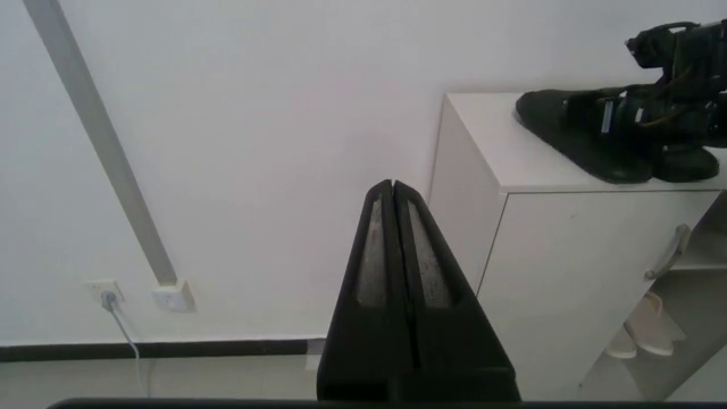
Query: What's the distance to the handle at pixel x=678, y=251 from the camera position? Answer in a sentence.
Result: Along the camera's viewing axis, the handle at pixel x=678, y=251 is 424 mm out.
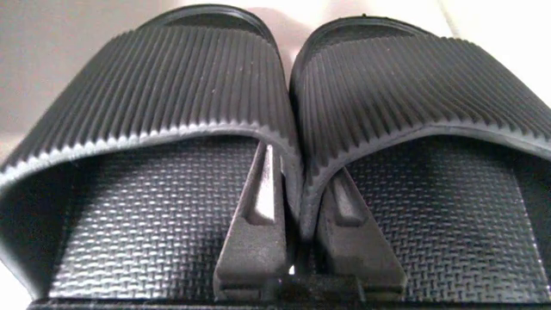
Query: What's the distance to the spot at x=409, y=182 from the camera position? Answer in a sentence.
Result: Along the camera's viewing axis, the spot at x=409, y=182 is 164 mm out.
